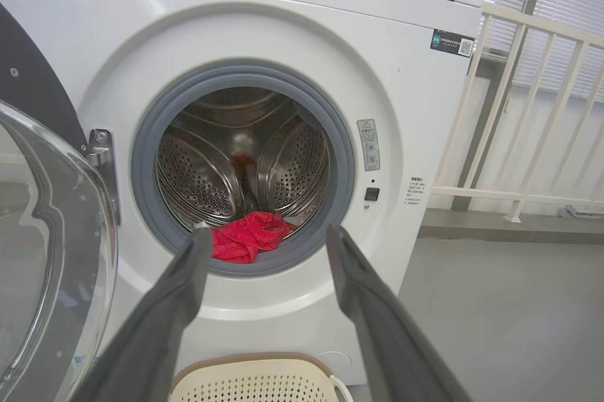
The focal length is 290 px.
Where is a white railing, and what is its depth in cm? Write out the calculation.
Location: (524, 196)
Opposite edges: (542, 202), (589, 34)
Size in the image = sqrt((589 - 542)**2 + (202 - 34)**2) = 174 px
Real size ~ 82.2 cm
Distance from the camera = focal length * real size / size in the image = 290 * 82.2 / 174 = 137.0 cm
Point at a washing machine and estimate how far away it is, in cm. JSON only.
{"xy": [219, 57], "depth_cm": 34.9}
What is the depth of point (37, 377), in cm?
25.6
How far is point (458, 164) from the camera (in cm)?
151.7
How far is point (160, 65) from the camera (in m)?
0.344
